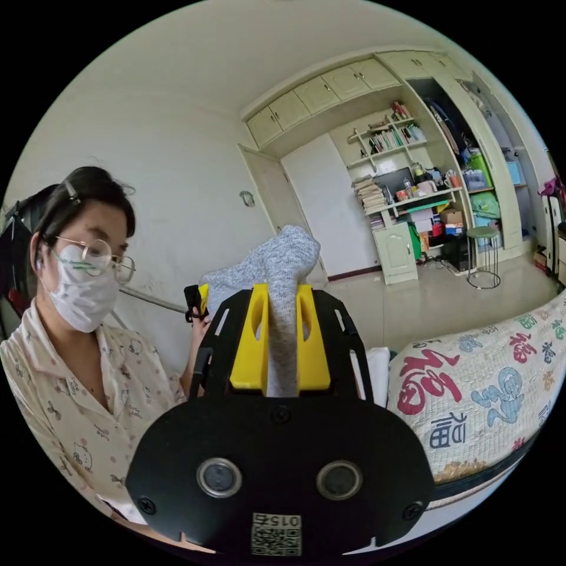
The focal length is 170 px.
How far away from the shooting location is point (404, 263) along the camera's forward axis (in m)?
1.84

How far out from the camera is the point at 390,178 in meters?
1.83

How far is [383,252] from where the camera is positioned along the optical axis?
1950 mm

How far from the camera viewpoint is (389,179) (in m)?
1.84

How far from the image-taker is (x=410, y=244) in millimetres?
1717

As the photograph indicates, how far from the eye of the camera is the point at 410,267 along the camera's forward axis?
1.80m

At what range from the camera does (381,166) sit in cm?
190.1

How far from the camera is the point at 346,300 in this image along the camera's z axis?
7.039 ft

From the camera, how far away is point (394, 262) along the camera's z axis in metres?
1.90
